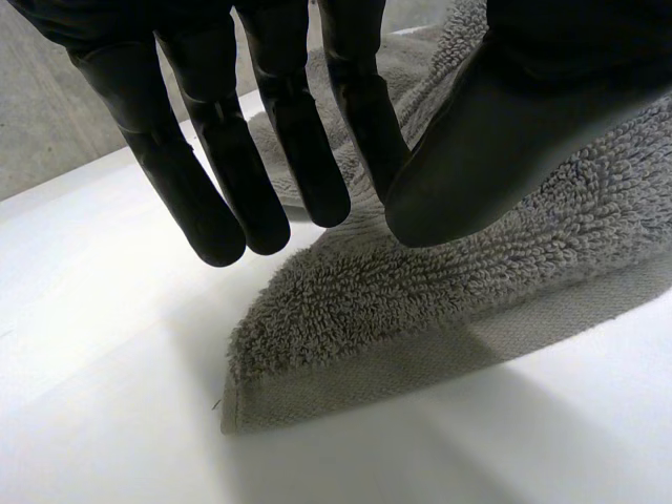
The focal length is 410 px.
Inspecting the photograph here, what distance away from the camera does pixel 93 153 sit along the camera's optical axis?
0.631 m

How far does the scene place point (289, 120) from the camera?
0.143 m

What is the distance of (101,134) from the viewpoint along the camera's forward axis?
62.9 centimetres

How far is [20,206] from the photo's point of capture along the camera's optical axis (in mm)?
507

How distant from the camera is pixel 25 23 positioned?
21.35 inches

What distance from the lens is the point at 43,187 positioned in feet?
1.838

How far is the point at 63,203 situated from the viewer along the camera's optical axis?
18.07 inches

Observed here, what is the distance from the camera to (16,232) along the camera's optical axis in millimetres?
414

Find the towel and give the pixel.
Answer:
(420, 285)

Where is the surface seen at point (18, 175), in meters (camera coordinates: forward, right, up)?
(0.582, -0.454, 0.114)

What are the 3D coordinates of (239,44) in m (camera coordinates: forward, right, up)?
(0.707, -0.168, 0.364)
